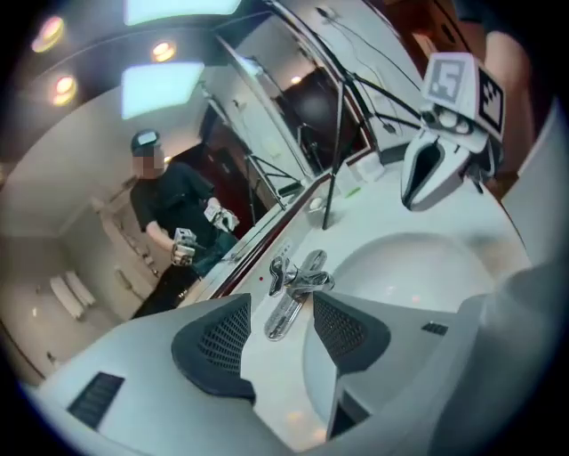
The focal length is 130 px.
Input: For this image, determine the depth of the spot at x=212, y=178. [millimetres]
Output: 1642 mm.
Input: For this image, determine the depth of the faucet near x=297, y=282. [millimetres]
Output: 261 mm.
Input: For this image, determine the depth of the spot at x=244, y=304. [millimetres]
Output: 97 mm.
Input: For this image, determine the depth of the spot at x=395, y=257. [millimetres]
Output: 257 mm.
Input: For this image, determine the depth of the spot at x=204, y=155. [millimetres]
Output: 1564 mm.
Input: For this image, determine the depth of the spot at x=175, y=140. [millimetres]
Output: 1252 mm.
Input: From where this photo was taken, how far away is the spot at x=308, y=114? [millimetres]
Output: That's 658 mm.
Input: quick q: the spot at x=314, y=344 under 100 mm from the cam?
Output: no
